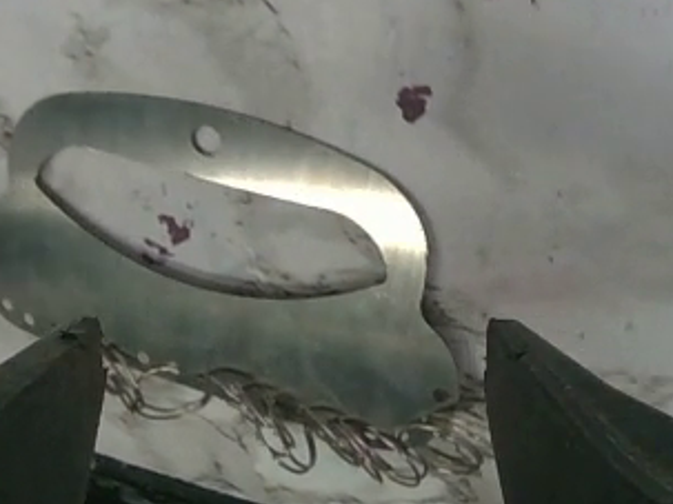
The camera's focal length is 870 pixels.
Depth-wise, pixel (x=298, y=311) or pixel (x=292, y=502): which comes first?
pixel (x=298, y=311)
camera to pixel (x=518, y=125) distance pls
19 cm
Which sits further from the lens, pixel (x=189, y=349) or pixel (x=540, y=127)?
pixel (x=189, y=349)
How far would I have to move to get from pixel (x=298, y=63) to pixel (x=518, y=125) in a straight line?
5 cm
